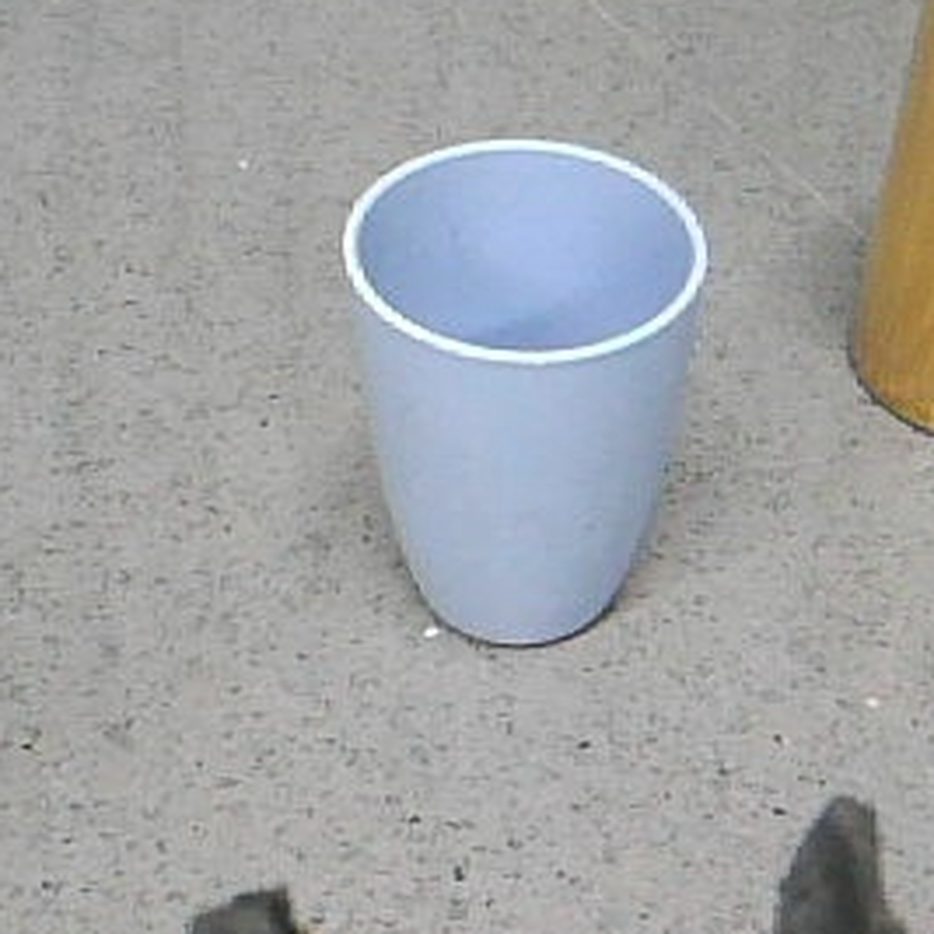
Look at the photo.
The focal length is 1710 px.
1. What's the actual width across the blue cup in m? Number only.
0.068
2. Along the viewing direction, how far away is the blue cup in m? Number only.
0.415
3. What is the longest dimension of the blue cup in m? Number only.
0.119
